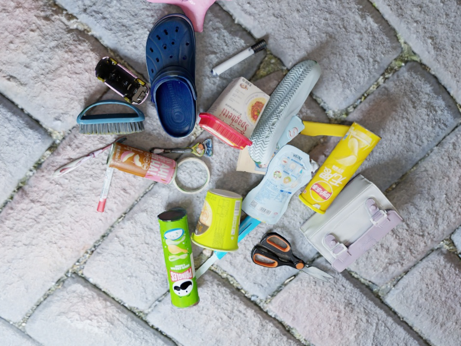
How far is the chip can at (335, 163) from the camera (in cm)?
99.1
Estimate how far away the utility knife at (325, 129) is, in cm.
99.8
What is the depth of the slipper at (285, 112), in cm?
93.7
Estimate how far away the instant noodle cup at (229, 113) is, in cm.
92.6
